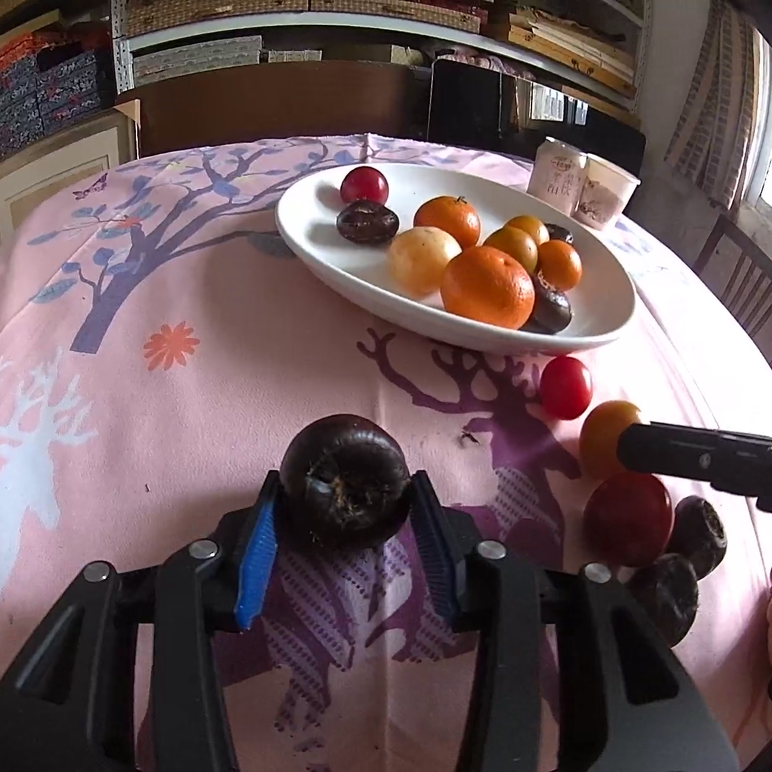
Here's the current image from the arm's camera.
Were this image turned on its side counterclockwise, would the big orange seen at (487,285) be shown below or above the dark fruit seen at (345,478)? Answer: Above.
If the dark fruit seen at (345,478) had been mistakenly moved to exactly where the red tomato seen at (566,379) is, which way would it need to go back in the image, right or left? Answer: Left.
